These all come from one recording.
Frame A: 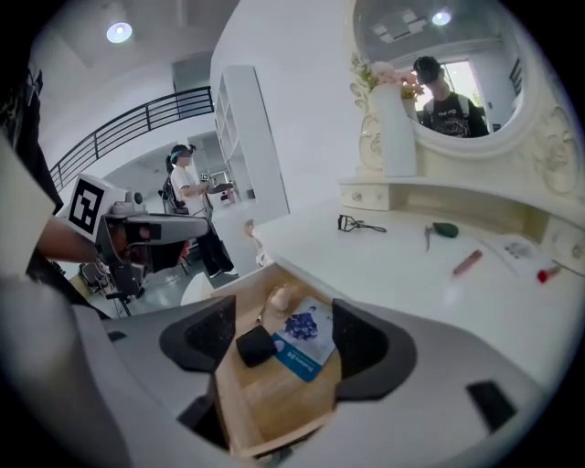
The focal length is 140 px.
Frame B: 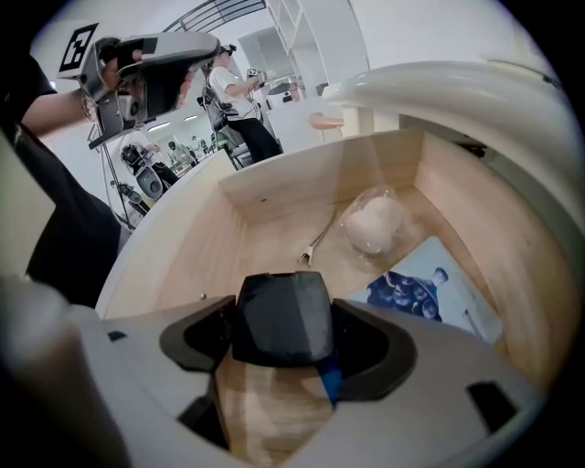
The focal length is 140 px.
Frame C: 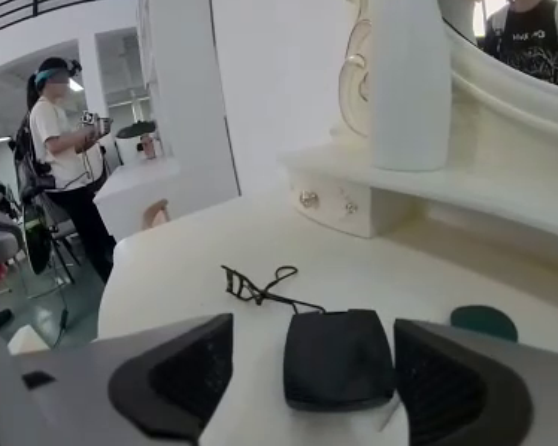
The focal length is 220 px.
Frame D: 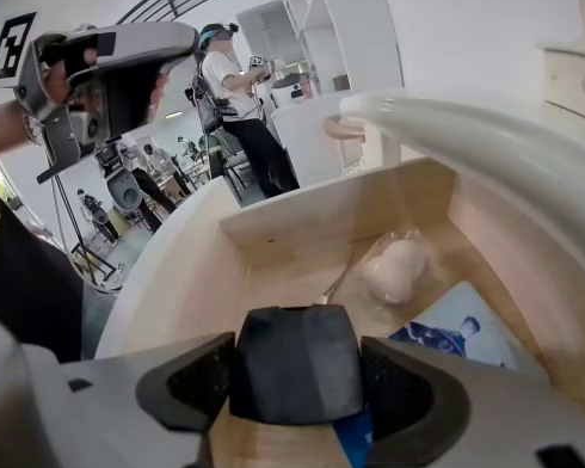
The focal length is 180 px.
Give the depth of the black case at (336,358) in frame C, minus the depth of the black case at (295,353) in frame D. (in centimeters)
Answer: 5.0cm.
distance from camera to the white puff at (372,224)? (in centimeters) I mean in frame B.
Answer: 9.9cm.
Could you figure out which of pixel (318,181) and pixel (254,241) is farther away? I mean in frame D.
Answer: Pixel (318,181).
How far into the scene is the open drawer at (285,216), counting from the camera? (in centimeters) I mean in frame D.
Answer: 17.7cm.
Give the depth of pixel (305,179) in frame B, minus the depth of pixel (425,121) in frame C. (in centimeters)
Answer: -2.7cm.
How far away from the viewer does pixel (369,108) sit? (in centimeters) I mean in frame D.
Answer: 14.3cm.
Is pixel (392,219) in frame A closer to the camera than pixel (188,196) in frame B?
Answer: No.
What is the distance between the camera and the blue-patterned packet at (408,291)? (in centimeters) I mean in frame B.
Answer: 8.3cm.
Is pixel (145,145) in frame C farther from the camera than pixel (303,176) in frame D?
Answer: Yes.
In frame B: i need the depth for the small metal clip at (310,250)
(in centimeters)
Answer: 14.0cm.
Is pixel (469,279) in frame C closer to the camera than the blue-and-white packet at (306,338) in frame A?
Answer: Yes.
